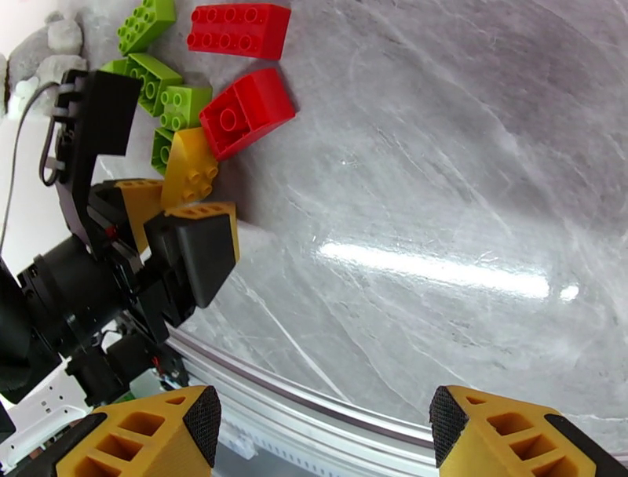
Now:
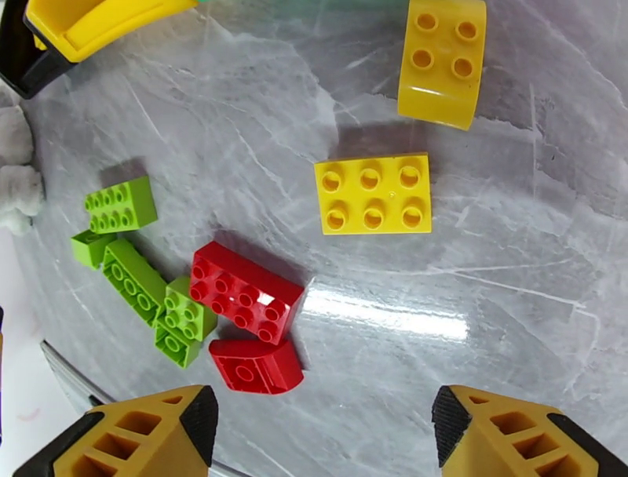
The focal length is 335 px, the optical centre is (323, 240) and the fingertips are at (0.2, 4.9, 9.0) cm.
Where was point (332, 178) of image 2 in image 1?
out of view
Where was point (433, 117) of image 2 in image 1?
out of view
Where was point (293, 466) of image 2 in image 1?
[300, 327]
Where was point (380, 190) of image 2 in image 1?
out of view
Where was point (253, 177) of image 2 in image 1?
out of view
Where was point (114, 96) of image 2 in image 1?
out of view
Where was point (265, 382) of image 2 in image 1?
[248, 119]
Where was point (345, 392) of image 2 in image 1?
[346, 136]
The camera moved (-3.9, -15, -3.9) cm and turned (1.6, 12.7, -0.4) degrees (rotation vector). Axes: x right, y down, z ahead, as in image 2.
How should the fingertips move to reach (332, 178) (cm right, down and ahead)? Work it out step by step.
In image 1: out of view, so can't triangulate
Depth ≈ 13.7 cm
Right of the camera = (x − centre x) × depth / focal length = (332 − 323) × 13.7 / 335 = 0.4 cm
Down from the camera = (y − centre y) × depth / focal length = (178 − 240) × 13.7 / 335 = -2.5 cm
From the fingertips = (right, down, depth) − fingertips = (0.4, -2.5, 13.7) − (0.2, 4.9, 9.0) = (0.2, -7.4, 4.7) cm
Between the fingers? no
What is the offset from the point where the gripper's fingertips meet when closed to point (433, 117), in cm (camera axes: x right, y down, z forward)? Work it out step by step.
In image 1: out of view, so can't triangulate
Depth ≈ 12.5 cm
Right of the camera ≈ 4.5 cm
Down from the camera ≈ -5.1 cm
From the fingertips = (right, down, depth) − fingertips = (4.5, -5.1, 12.5) − (0.2, 4.9, 9.0) = (4.3, -10.0, 3.5) cm
Between the fingers? no
